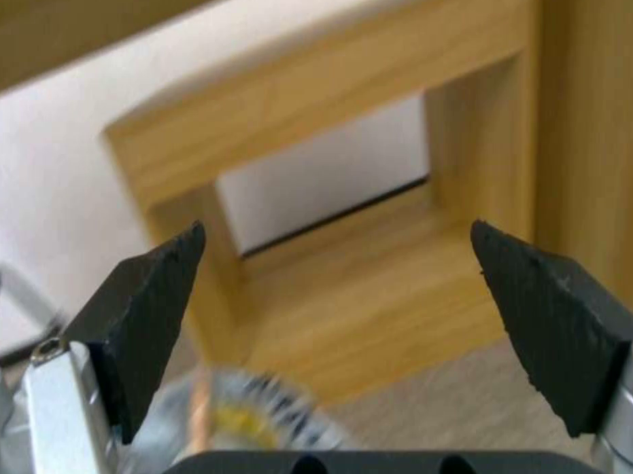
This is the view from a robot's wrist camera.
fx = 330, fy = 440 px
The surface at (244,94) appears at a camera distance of 42 centimetres.
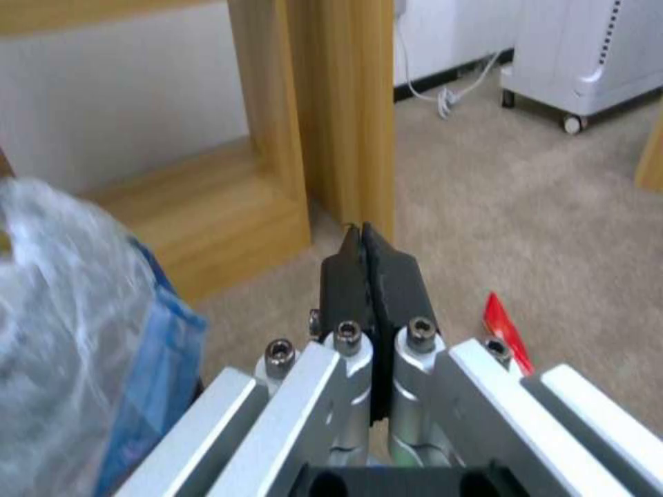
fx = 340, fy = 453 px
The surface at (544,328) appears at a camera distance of 59 centimetres.
